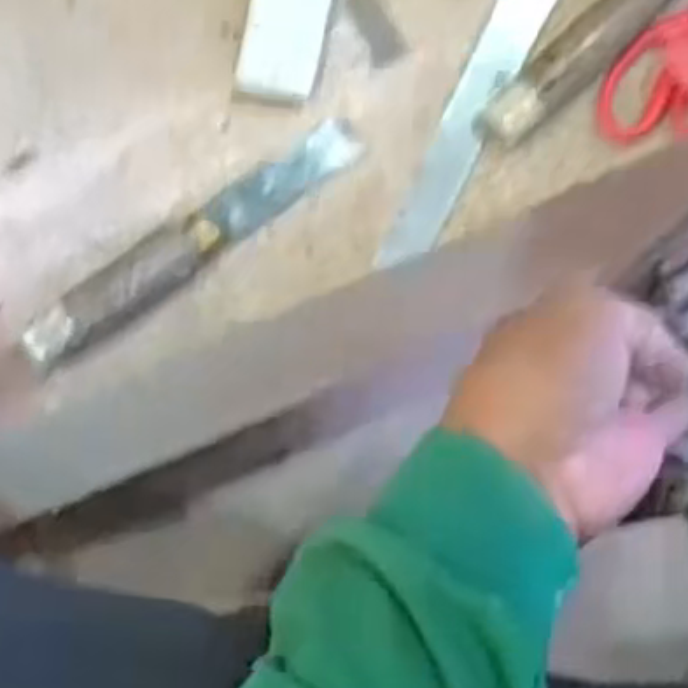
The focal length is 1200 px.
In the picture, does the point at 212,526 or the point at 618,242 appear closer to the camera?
the point at 618,242

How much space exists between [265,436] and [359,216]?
0.129 metres

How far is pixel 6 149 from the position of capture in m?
0.639

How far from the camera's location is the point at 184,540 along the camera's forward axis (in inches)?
24.96

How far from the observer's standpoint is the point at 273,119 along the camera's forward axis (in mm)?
647

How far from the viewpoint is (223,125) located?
2.124 ft

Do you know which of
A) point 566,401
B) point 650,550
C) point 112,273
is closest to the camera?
point 566,401

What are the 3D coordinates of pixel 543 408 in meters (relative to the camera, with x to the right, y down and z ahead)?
(0.067, 0.022, 0.399)

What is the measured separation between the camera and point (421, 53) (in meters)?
0.643

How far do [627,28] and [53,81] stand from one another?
303mm

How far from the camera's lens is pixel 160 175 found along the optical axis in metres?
0.648

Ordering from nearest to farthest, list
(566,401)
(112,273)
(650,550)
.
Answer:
(566,401), (650,550), (112,273)

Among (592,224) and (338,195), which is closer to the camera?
(592,224)

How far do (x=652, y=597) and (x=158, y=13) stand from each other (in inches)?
15.43

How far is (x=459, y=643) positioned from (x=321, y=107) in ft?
1.174

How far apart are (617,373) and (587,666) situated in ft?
0.463

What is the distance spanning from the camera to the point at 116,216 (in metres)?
0.653

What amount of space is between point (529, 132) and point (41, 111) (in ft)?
0.848

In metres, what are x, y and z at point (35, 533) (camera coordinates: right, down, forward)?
(-0.155, 0.096, 0.602)

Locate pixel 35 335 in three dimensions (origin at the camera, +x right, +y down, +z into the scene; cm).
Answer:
(-15.6, -0.4, 60.8)

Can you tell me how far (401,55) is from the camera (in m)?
0.642

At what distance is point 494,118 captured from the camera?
2.099ft

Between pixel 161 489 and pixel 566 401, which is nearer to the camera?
pixel 566 401
